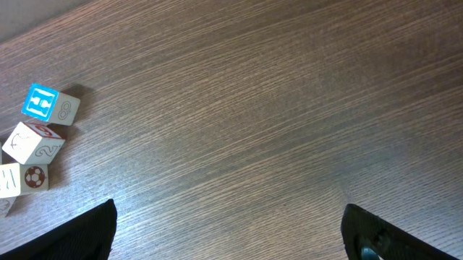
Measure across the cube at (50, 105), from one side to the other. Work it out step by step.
True size ≈ 2.9 cm
Edge pixels: (45, 121), (56, 91)
Size in pixels = √((56 − 45)² + (121 − 91)²) = 32 px
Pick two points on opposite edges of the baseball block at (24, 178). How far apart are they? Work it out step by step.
True size ≈ 2.7 cm
Edge pixels: (24, 165), (24, 194)
Size in pixels = 194 − 165 = 29 px
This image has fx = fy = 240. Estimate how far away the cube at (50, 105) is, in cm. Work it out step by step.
Distance from the camera = focal length × true size / size in pixels = 240 × 2.9 / 32 = 21.8 cm
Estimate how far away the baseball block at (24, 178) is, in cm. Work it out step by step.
Distance from the camera = focal length × true size / size in pixels = 240 × 2.7 / 29 = 22.3 cm
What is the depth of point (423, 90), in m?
0.219
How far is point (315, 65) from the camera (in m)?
0.230
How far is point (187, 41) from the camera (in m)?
0.244
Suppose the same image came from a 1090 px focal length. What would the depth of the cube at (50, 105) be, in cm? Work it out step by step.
Distance from the camera = focal length × true size / size in pixels = 1090 × 2.9 / 32 = 98.8 cm
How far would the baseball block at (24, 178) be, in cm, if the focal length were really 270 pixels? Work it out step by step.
Distance from the camera = focal length × true size / size in pixels = 270 × 2.7 / 29 = 25.1 cm
